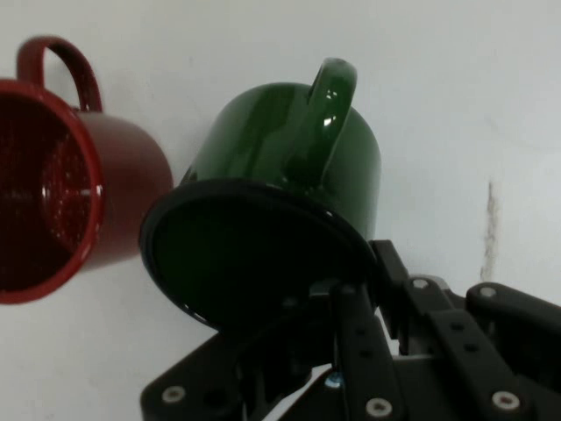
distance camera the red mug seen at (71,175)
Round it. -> approx. 31 cm
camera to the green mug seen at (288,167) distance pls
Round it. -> approx. 17 cm
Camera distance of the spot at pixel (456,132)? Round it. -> approx. 27 cm
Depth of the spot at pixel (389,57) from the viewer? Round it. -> approx. 28 cm
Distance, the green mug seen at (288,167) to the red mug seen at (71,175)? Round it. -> approx. 19 cm
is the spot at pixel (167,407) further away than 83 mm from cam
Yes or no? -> yes
